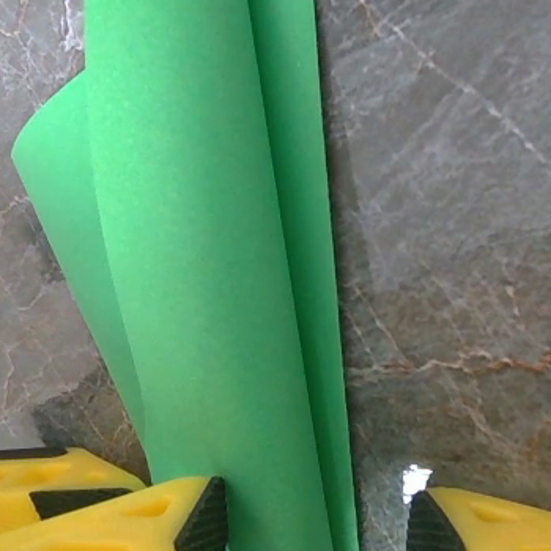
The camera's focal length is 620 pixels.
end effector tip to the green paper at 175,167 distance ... 5.5cm
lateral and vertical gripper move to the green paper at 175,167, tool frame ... 1.9cm to the left; 5.1cm up
